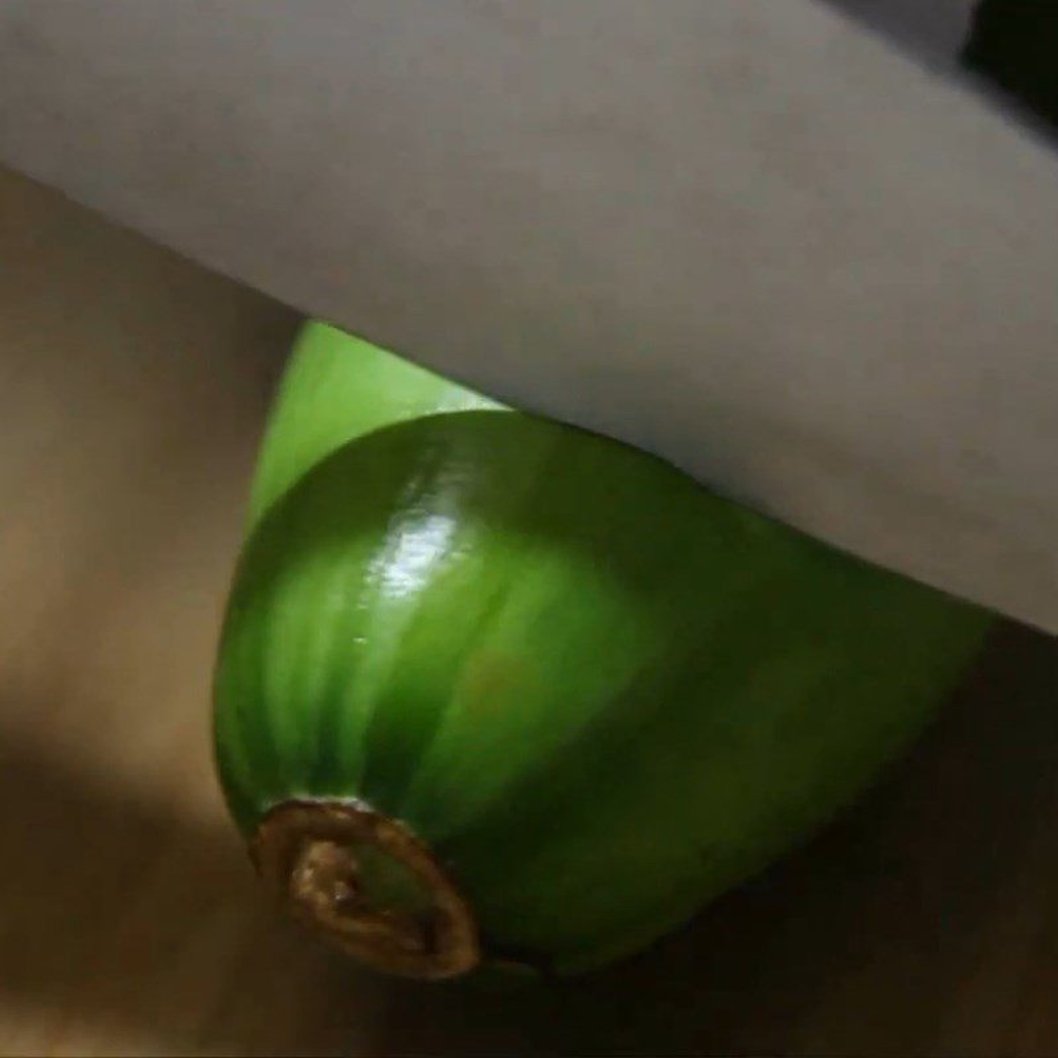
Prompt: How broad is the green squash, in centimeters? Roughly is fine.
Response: Approx. 7 cm.

